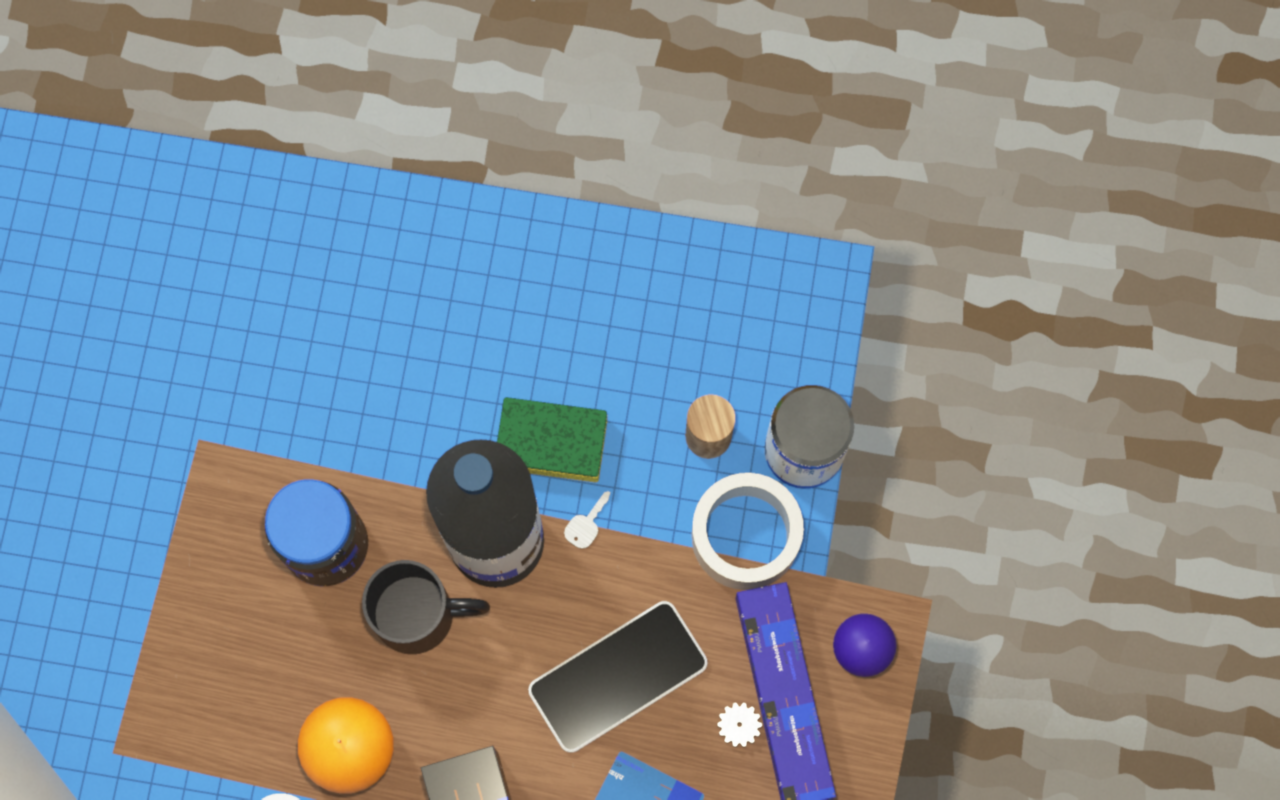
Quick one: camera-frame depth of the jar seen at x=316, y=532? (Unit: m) 1.96
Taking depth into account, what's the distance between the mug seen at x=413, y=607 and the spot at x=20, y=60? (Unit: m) 1.46
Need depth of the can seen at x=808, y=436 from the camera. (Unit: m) 1.99
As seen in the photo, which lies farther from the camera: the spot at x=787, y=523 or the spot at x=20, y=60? spot at x=20, y=60
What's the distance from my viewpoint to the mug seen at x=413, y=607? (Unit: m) 2.06
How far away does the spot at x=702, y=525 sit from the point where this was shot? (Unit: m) 2.03
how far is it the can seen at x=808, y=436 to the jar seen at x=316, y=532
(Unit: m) 0.44
